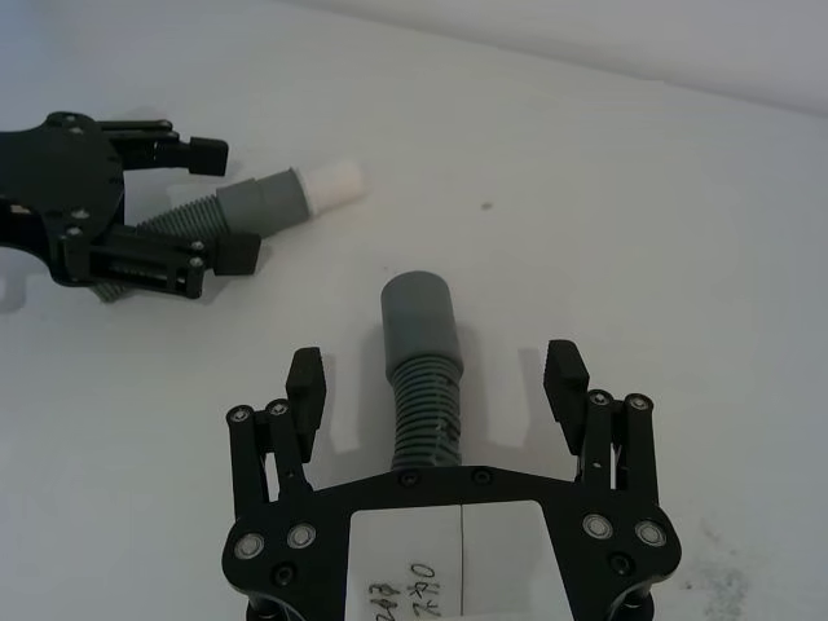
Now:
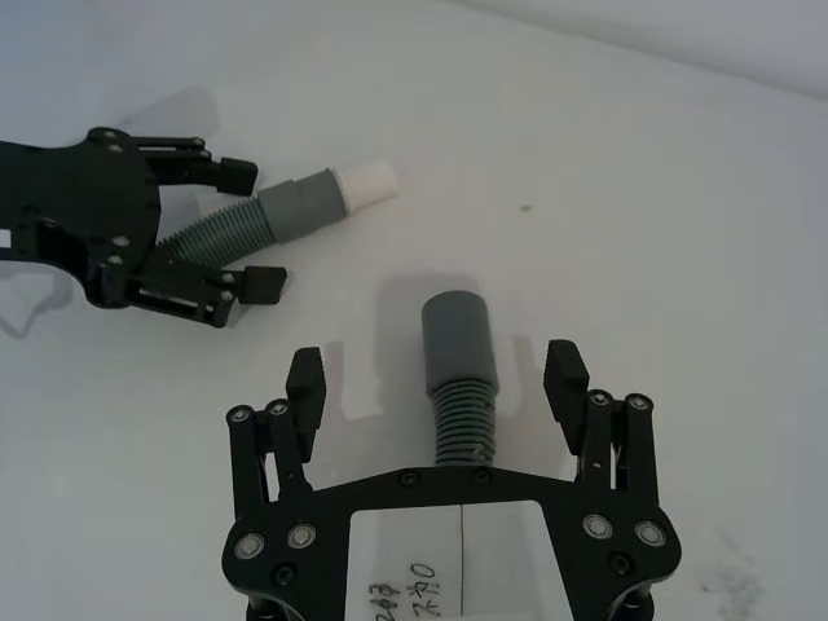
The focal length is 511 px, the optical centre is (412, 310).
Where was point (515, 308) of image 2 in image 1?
[480, 301]
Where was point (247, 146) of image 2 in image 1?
hidden
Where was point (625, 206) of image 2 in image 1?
[590, 203]
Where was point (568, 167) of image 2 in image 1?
[532, 169]
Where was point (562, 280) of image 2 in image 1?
[527, 273]
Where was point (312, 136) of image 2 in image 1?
[277, 143]
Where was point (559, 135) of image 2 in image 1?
[523, 140]
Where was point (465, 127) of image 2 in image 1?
[430, 134]
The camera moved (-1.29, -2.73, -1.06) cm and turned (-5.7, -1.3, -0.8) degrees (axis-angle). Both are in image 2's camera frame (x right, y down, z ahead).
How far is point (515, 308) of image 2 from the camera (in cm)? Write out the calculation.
In image 1: (480, 301)
Lens distortion: small
Corrected for the turn = (480, 301) rotated by (5.7, 1.3, 0.8) degrees = (493, 251)
Parallax in y = 251 − 308 = -57 px
Pixels from centre = 251 − 310 = -59 px
Depth = (focal length × move down − pixels from centre × move ahead) / parallax = (511 × (-2.73) − (-59) × (-1.06)) / (-57) = (-1395.03 − 62.54) / (-57) = -1457.57 / (-57) = 25.6 cm
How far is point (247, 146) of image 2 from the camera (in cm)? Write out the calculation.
In image 1: hidden, so can't triangulate
Estimated depth ≈ 31.8 cm
